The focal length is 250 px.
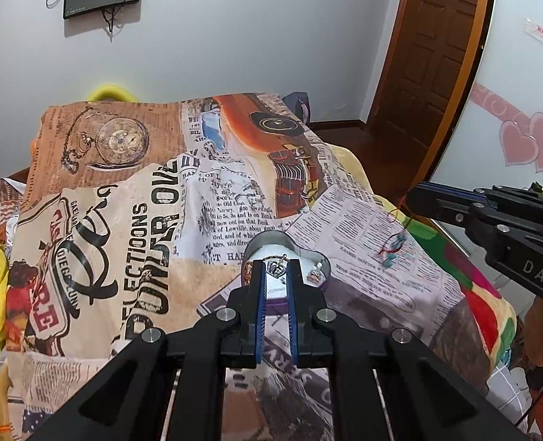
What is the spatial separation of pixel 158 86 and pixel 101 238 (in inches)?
46.54

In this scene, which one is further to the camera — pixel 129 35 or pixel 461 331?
pixel 129 35

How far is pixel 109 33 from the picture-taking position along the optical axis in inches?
28.80

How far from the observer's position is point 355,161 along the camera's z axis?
0.606m

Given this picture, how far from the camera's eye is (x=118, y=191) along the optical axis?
1.005 feet

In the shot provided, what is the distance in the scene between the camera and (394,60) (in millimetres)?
1534

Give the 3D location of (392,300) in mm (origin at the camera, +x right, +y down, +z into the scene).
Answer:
(143, 98, 256)

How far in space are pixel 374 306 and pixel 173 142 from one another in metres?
0.500

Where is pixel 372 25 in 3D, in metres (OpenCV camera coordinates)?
(0.818, -1.577, 1.384)

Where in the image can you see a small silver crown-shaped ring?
[276,267]

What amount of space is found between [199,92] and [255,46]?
0.439 m

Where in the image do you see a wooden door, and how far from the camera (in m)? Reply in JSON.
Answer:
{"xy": [432, 49], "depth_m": 1.193}

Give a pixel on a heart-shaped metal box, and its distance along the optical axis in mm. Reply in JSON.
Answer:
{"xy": [273, 238], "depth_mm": 298}

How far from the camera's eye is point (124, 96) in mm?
1000

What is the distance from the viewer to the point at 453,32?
0.970m

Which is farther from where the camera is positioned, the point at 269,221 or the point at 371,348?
the point at 269,221

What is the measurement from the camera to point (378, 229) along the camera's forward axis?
35.5 centimetres

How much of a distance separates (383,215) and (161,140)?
1.582ft

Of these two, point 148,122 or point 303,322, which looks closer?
point 303,322

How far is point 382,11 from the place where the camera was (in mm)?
1302
